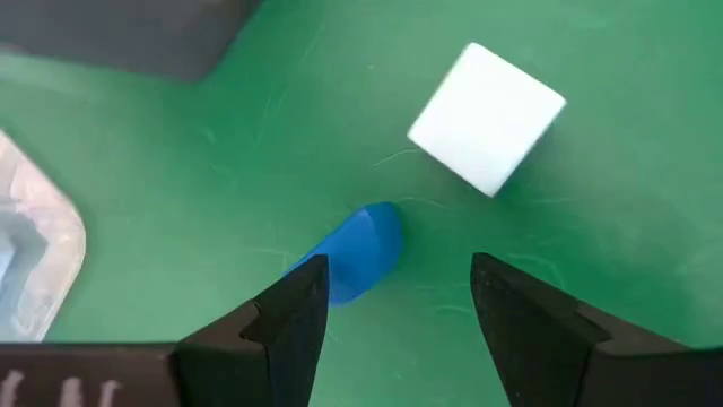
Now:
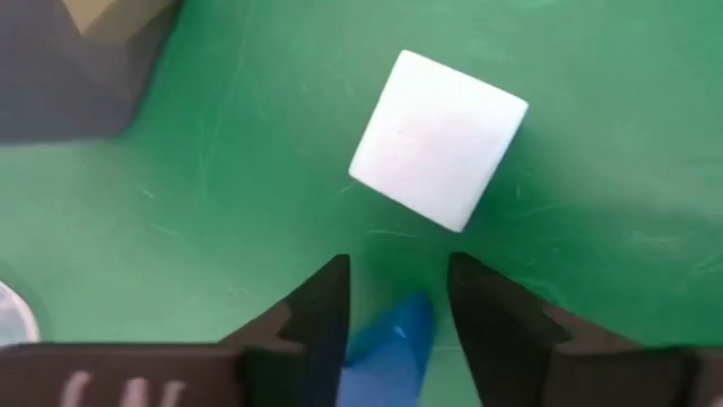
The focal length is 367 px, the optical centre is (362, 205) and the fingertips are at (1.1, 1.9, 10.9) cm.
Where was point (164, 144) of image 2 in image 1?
[235, 96]
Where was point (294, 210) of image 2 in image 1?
[342, 168]
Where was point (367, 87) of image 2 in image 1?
[429, 73]
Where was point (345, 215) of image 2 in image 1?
[384, 179]
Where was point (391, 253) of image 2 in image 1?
[419, 218]
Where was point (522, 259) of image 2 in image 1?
[534, 239]
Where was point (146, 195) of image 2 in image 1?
[208, 138]
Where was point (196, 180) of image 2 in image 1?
[258, 130]
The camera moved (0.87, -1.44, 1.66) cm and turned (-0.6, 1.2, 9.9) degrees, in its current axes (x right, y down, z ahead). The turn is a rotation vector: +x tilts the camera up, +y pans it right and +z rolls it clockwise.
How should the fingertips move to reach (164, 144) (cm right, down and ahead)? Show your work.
In image 1: (235, 96)
Lens distortion: small
With the camera's turn undone = (235, 96) rotated by (0.6, -1.2, -9.9) degrees = (209, 115)
Parallax in x = 209 − 164 = 45 px
Pixels from centre = 209 − 362 = -153 px
Depth = (focal length × move right − pixels from centre × move ahead) ÷ parallax = (367 × 0.87 − (-153) × 1.66) ÷ 45 = (319.29 − (-253.98)) ÷ 45 = 573.27 ÷ 45 = 12.7 cm
Right of the camera = (x − centre x) × depth ÷ focal length = (164 − 362) × 12.7 ÷ 367 = -6.9 cm
Down from the camera = (y − centre y) × depth ÷ focal length = (144 − 205) × 12.7 ÷ 367 = -2.1 cm
From the fingertips = (right, down, depth) − fingertips = (-6.9, -2.1, 12.7) − (1.1, 1.9, 10.9) = (-8.0, -4.0, 1.8) cm
Between the fingers? no
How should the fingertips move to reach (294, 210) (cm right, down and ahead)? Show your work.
In image 1: (342, 168)
Lens distortion: small
With the camera's turn undone = (342, 168) rotated by (0.6, -1.2, -9.9) degrees = (328, 169)
Parallax in y = 169 − 210 = -41 px
Pixels from centre = 169 − 205 = -36 px
Depth = (focal length × move down − pixels from centre × move ahead) ÷ parallax = (367 × (-1.44) − (-36) × 1.66) ÷ (-41) = (-528.48 − (-59.76)) ÷ (-41) = -468.72 ÷ (-41) = 11.4 cm
Right of the camera = (x − centre x) × depth ÷ focal length = (294 − 362) × 11.4 ÷ 367 = -2.1 cm
Down from the camera = (y − centre y) × depth ÷ focal length = (210 − 205) × 11.4 ÷ 367 = 0.2 cm
From the fingertips = (right, down, depth) − fingertips = (-2.1, 0.2, 11.4) − (1.1, 1.9, 10.9) = (-3.2, -1.7, 0.5) cm
Between the fingers? maybe
